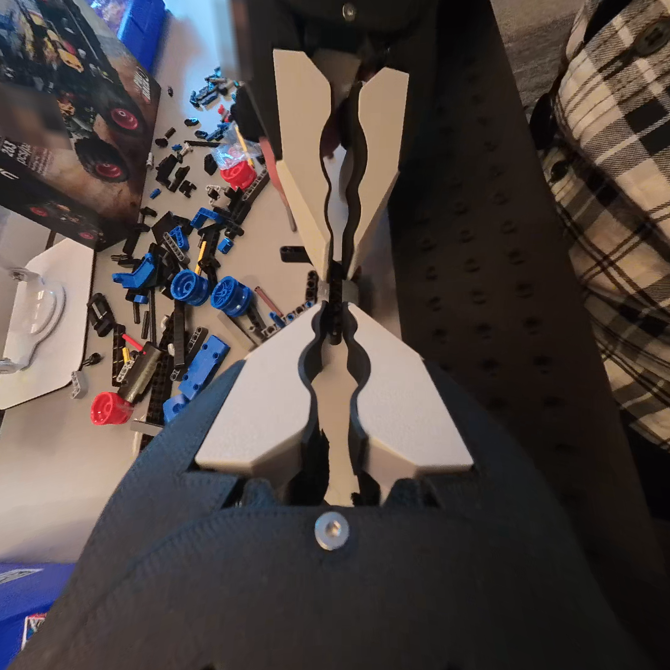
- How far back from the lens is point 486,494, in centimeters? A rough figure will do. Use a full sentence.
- Along the camera's viewing axis, point 486,494 is 6 cm out.
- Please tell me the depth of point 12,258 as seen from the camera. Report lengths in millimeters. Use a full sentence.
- The z-distance from the camera to point 12,258 is 461 mm.
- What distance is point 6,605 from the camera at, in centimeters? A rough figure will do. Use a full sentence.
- Point 6,605 has a depth from the camera of 16 cm.
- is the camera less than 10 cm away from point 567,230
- no
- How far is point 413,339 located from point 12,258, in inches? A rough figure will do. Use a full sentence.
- Taking depth into account, point 413,339 and point 12,258 are 26 in apart.
